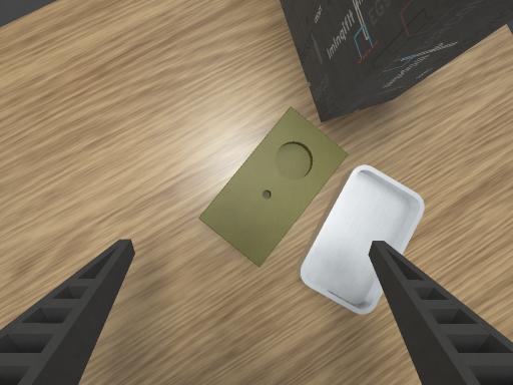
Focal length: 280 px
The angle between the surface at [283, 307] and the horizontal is 0°.
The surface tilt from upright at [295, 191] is 90°.
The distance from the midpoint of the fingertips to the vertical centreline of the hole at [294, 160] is 5 cm.
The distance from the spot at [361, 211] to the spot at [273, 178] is 6 cm.
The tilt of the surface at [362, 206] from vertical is 90°.
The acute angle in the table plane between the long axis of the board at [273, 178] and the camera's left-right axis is 51°.
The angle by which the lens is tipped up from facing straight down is 5°.
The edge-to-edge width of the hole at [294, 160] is 2 cm.
